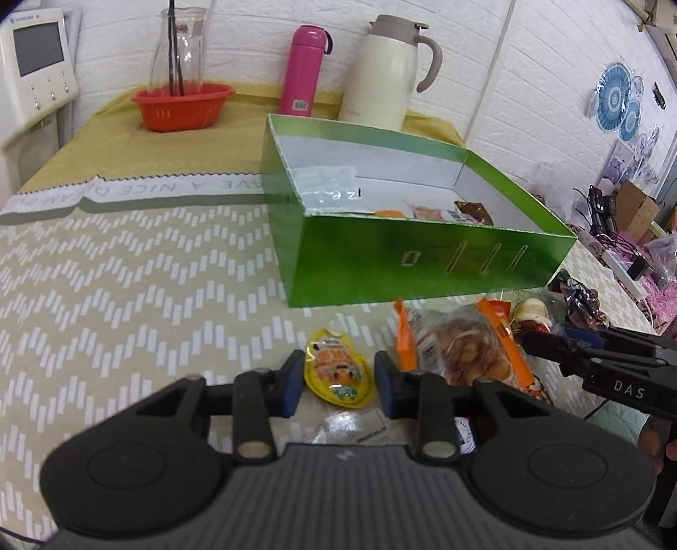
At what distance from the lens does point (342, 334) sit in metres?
0.191

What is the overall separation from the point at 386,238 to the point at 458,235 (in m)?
0.053

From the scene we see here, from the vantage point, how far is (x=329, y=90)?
58.1cm

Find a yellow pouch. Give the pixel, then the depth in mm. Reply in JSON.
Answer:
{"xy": [339, 375], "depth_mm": 152}

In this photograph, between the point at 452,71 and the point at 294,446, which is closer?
the point at 294,446

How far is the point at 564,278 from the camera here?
270 millimetres

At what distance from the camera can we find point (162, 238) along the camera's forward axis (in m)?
0.214

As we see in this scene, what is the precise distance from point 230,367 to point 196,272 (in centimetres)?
7.9

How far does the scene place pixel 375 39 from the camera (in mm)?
452

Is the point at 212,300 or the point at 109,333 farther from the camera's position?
the point at 212,300

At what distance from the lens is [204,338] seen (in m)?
0.163

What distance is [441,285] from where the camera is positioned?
0.229m

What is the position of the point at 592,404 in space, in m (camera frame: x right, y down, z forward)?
(0.201, 0.102, 0.188)

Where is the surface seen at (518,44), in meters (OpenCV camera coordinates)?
(0.449, -0.629, 0.568)

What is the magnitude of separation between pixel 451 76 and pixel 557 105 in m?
0.442

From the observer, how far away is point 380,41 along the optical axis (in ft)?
1.475

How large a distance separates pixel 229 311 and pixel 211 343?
26 mm
